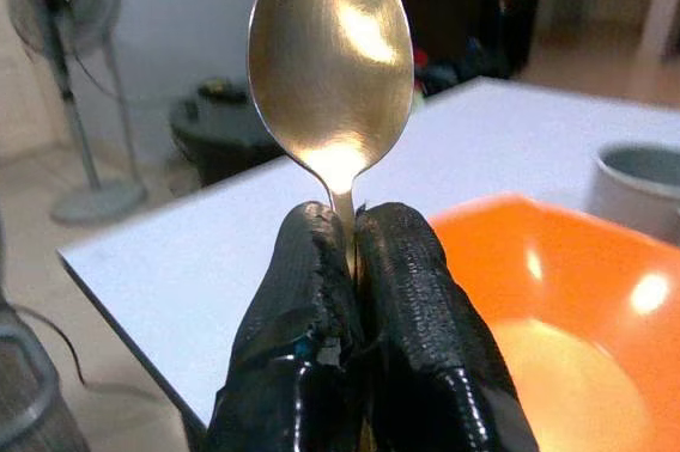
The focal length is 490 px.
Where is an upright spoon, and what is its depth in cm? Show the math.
Position in the image: (333, 34)
Opposite edges: (248, 76), (413, 76)
Span in the image = 413 - 248 = 165 px
Physical span ~ 4.1 cm
Distance from the camera = focal length * physical span / span in the image = 490 * 4.1 / 165 = 12.2 cm
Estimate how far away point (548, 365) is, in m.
0.269
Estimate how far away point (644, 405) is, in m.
0.235
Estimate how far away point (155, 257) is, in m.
0.404
